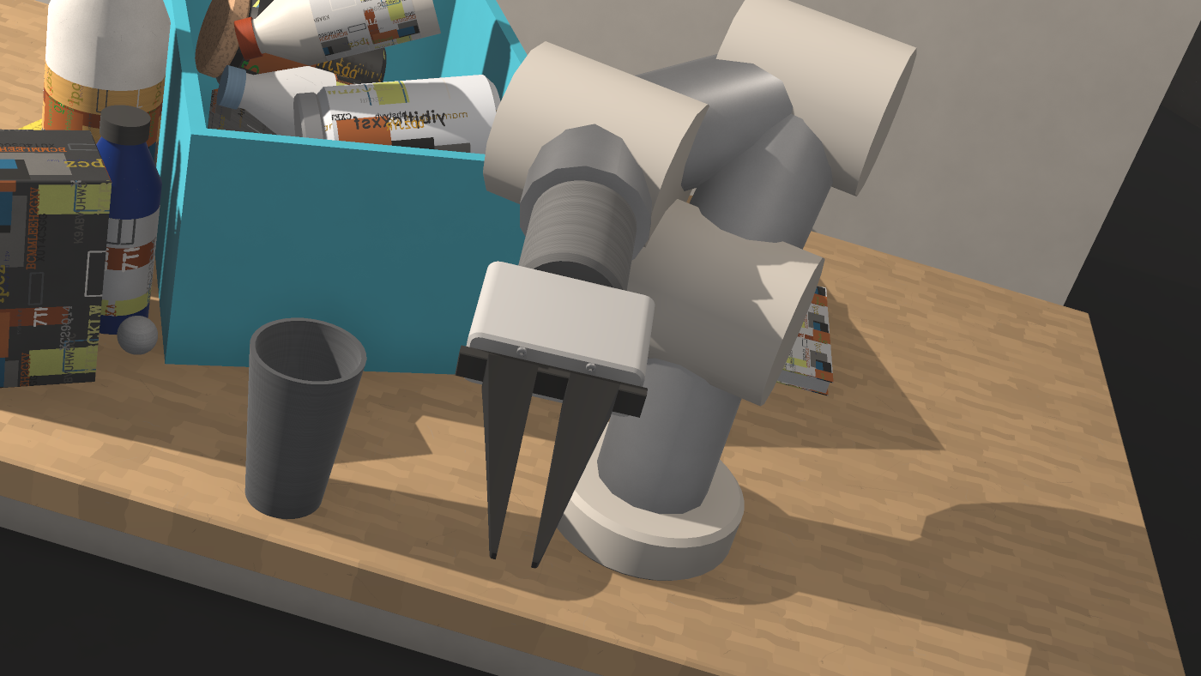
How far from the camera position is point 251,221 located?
0.945 m

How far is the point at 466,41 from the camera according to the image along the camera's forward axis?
126.0 centimetres

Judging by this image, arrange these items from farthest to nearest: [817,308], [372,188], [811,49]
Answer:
[817,308], [372,188], [811,49]

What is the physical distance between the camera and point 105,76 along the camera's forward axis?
958 mm

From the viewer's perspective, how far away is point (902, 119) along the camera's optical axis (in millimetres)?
1456

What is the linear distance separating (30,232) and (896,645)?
1.899 ft

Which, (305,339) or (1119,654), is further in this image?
(1119,654)

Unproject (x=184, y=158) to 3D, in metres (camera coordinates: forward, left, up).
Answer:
(0.926, 0.257, 0.111)

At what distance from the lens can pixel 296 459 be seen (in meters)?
0.860

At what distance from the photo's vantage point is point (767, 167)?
2.840ft

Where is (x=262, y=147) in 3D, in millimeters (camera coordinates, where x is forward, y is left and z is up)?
(918, 208, 117)

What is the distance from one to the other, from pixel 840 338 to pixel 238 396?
51.1cm

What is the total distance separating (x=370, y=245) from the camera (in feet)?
3.213

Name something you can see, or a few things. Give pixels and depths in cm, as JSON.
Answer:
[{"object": "bottle", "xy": [333, 27], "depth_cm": 110.4}, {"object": "cup", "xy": [298, 412], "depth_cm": 83.8}]

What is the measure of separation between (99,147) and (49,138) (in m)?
0.046

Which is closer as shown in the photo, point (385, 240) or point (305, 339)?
point (305, 339)

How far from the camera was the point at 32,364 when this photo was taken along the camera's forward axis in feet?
3.034

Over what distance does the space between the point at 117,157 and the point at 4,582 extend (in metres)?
1.065
